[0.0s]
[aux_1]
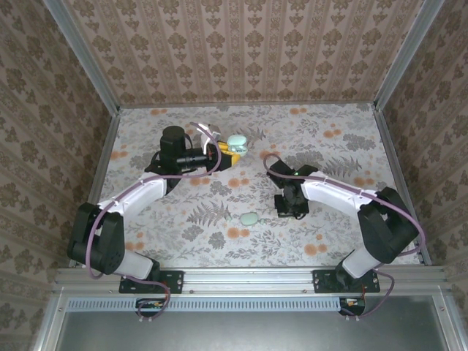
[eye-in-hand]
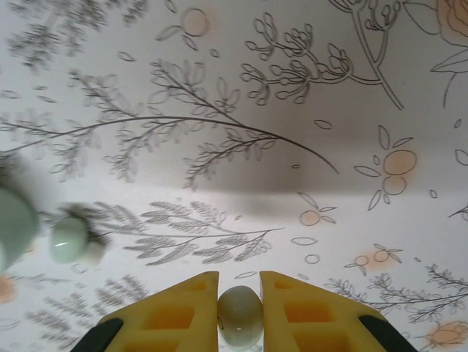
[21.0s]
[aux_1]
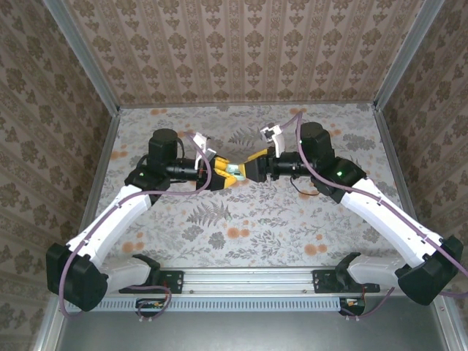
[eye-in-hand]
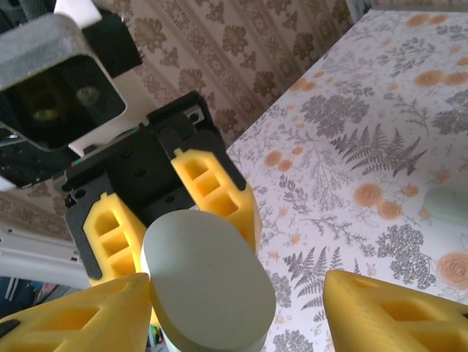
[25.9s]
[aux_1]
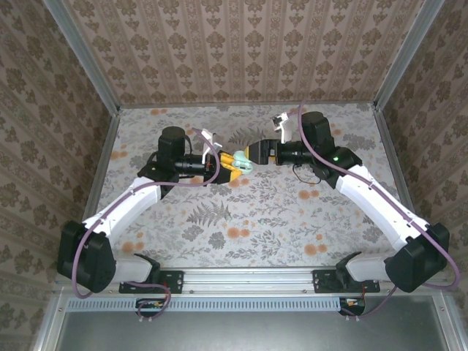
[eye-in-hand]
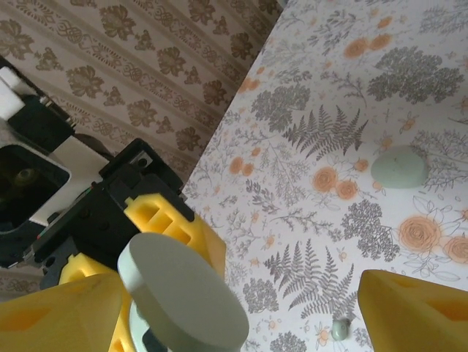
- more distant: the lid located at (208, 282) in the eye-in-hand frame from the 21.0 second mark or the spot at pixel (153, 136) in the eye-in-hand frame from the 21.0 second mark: The spot at pixel (153, 136) in the eye-in-hand frame from the 21.0 second mark
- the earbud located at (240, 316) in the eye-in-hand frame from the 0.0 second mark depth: 0.083 m
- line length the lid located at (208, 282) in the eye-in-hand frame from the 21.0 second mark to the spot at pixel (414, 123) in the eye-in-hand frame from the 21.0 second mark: 0.482 m
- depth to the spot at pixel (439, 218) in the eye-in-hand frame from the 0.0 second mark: 0.123 m
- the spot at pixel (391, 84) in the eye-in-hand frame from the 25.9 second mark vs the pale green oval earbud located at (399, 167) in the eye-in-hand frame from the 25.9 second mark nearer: The pale green oval earbud located at (399, 167) in the eye-in-hand frame from the 25.9 second mark
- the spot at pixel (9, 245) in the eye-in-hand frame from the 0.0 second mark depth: 0.115 m
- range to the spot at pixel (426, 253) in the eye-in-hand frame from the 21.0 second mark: 0.346 m
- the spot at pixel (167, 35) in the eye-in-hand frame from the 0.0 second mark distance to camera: 0.100 m
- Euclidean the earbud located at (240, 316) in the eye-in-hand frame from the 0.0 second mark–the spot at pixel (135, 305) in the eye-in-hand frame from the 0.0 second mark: 0.031 m
